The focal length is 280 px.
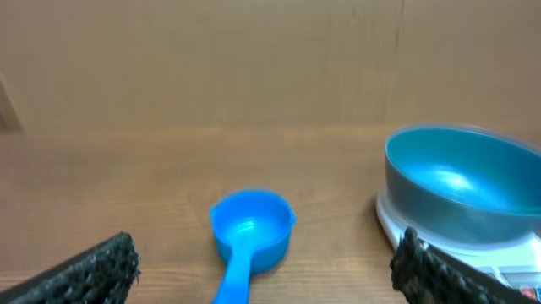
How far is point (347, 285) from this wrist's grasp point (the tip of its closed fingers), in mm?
220

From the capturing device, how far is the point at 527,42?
57.5 cm

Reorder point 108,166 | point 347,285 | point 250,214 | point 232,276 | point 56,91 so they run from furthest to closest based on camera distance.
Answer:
point 56,91
point 108,166
point 250,214
point 347,285
point 232,276

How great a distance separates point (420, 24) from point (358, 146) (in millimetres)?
279

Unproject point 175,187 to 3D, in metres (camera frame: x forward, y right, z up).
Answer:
(0.423, -0.148, -0.053)

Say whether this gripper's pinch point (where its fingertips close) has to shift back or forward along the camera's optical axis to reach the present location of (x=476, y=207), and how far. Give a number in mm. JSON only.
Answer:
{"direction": "forward", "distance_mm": 131}

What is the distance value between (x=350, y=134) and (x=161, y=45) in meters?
0.424

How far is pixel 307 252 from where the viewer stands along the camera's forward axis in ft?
1.025

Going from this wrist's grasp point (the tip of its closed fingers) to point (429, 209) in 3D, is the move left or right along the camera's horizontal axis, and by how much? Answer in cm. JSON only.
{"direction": "right", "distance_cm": 15.0}

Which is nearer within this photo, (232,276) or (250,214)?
(232,276)

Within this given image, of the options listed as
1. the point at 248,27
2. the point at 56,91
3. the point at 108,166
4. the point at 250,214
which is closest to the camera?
the point at 250,214

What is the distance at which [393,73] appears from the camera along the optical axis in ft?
1.940

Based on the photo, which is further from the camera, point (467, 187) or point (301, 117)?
point (301, 117)

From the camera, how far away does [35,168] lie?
0.473 metres

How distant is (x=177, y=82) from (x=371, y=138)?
0.422 meters

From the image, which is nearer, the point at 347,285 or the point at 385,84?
the point at 347,285

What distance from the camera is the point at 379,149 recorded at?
1.712 ft

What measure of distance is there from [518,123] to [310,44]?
516 millimetres

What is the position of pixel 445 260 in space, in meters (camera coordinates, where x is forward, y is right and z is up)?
(0.075, 0.048, -0.030)

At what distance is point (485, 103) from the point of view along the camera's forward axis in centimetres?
63.4

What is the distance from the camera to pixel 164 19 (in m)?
0.520

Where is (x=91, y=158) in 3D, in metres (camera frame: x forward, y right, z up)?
(0.505, -0.333, -0.010)

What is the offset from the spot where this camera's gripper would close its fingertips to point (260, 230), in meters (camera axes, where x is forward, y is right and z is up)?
(0.235, -0.012, -0.061)

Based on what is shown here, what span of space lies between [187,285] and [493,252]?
1.037ft

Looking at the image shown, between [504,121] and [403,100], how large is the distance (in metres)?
0.253

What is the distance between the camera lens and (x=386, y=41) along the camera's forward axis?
56.1cm

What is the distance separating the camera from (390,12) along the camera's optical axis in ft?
1.756
